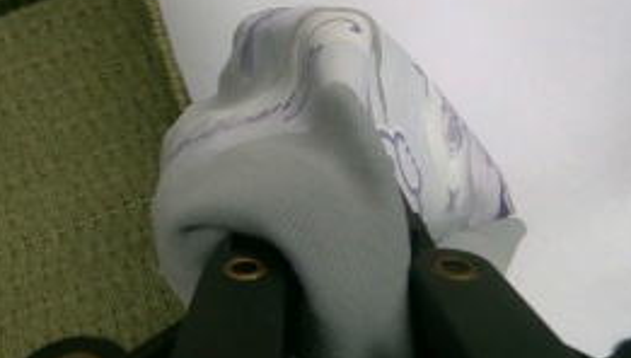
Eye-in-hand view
The distance separating the cloth at column 322, row 216 and point column 54, row 255 is roughly 14in.
From the lens, the cloth at column 322, row 216 is about 3in away.
The camera sees point column 322, row 238 at a depth of 3in.
Point column 504, row 42 has a depth from the camera of 18in.
Point column 54, row 255 is farther from the camera than point column 462, row 337 by 12in.
